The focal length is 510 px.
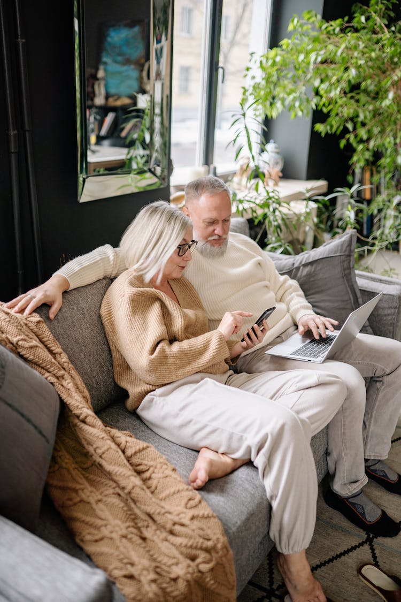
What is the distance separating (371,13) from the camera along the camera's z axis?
10.6 feet

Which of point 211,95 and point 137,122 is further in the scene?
point 211,95

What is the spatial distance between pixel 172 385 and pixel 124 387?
0.19 metres

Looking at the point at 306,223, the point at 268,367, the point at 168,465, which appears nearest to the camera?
the point at 168,465

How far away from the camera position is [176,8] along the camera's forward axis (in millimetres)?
3061

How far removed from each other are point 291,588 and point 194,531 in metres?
0.53

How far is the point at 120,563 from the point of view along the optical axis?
106 centimetres

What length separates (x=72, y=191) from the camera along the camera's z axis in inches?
84.7

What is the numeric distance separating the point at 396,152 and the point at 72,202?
2264 millimetres

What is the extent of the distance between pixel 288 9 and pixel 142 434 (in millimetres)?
3830

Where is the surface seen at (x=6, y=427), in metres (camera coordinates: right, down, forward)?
(-0.41, 0.27, 1.08)

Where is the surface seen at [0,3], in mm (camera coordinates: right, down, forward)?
(-643, -955, 1638)

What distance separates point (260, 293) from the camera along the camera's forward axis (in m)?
2.11

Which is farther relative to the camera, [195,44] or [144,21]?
[195,44]

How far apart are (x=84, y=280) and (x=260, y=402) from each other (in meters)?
0.71

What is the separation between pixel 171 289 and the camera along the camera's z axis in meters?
1.86

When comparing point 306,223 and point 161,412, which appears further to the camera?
point 306,223

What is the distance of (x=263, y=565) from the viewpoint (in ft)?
5.39

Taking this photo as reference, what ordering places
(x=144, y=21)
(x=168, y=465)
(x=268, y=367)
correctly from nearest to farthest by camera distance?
(x=168, y=465) → (x=268, y=367) → (x=144, y=21)

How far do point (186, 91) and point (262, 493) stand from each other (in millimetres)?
2849

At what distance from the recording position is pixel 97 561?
1.08 m

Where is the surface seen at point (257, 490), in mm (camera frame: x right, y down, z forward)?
(154, 513, 1382)

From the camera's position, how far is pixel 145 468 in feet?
4.29
